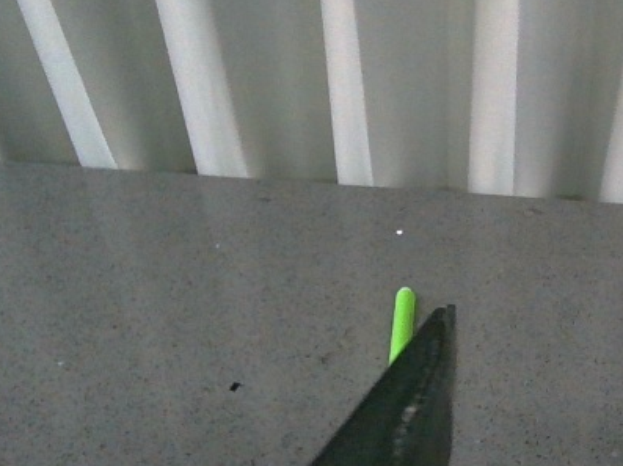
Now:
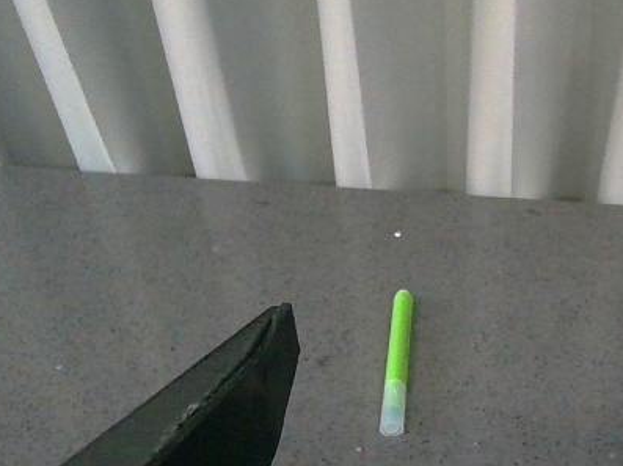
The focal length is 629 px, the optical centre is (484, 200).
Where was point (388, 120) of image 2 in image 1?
[390, 117]
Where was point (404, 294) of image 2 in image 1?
[406, 291]
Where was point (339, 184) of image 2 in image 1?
[341, 181]
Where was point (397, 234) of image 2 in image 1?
[399, 232]
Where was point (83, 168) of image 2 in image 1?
[85, 164]
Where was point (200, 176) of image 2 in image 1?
[201, 173]
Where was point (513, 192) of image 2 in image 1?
[516, 190]
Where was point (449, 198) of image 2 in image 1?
[451, 196]
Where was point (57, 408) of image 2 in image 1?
[58, 404]
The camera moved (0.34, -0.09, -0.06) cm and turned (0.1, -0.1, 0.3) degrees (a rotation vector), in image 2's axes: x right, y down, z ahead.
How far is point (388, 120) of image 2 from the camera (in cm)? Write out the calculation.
In image 1: (390, 117)
Lens distortion: small
With the camera's turn undone = (390, 117) rotated by (-0.1, 0.1, -0.3) degrees = (391, 119)
Disparity in x = 391 − 388 = 3 px, too small to triangulate
Depth ≈ 64.7 cm
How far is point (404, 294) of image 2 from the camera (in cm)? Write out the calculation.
In image 1: (406, 291)
Lens distortion: small
With the camera's turn undone = (406, 291) rotated by (-0.1, 0.1, -0.3) degrees = (408, 293)
Disparity in x = 408 − 404 = 4 px, too small to triangulate
Depth ≈ 51.7 cm
